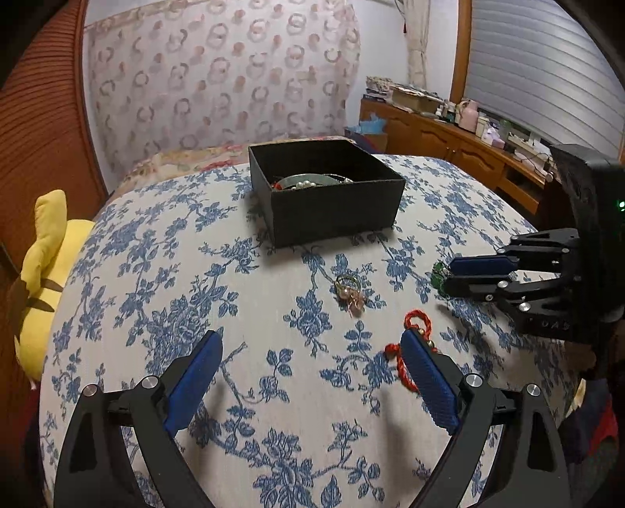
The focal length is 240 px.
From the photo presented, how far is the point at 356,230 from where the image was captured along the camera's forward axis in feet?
0.749

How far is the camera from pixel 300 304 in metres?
0.170

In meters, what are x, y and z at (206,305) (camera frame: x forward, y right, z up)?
(0.164, -0.078, -0.029)

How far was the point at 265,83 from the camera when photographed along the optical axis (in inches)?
60.17

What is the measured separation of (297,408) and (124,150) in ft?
7.486

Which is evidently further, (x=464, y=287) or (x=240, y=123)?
(x=240, y=123)

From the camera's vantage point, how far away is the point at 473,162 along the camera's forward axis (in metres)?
1.103

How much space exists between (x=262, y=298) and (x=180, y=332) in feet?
0.216

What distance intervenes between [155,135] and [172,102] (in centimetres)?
31.5

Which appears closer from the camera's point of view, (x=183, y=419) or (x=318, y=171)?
(x=183, y=419)

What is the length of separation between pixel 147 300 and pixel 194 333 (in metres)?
0.058

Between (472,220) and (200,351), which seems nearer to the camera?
(200,351)

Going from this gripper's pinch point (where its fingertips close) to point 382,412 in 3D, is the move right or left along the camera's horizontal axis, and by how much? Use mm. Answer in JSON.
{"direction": "right", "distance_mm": 41}

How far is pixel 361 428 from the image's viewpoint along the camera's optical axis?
0.110 meters

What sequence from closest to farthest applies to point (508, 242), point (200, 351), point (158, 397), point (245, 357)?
point (158, 397), point (200, 351), point (245, 357), point (508, 242)

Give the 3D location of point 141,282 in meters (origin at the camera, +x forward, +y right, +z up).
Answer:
(0.174, -0.152, -0.014)

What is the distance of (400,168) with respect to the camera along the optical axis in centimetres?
37.6

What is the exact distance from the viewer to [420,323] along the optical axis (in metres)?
0.162

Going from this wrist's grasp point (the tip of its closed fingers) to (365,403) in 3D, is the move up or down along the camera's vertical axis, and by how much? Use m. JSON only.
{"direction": "down", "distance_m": 0.045}

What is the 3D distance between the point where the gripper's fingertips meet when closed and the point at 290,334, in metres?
0.028

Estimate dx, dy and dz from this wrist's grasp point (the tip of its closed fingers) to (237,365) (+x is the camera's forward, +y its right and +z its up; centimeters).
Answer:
(0.4, -4.6, -2.7)

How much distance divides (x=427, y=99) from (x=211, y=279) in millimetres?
1939

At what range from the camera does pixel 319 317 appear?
0.537 ft

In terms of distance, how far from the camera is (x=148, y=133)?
140.2cm

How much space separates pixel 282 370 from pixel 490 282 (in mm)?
154

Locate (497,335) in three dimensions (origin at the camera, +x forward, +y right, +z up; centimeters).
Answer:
(15.2, 15.5, -5.8)

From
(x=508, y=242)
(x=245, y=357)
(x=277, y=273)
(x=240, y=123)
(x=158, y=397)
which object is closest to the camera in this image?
(x=158, y=397)
